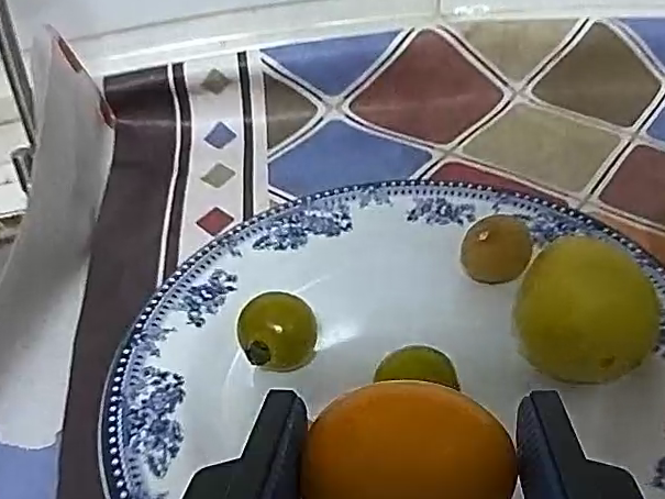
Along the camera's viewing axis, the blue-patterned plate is 27.8 cm out.
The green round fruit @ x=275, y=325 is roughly 2.8 cm across.
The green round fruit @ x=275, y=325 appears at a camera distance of 22.6 cm.
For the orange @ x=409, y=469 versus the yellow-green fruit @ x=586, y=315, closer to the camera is the orange.
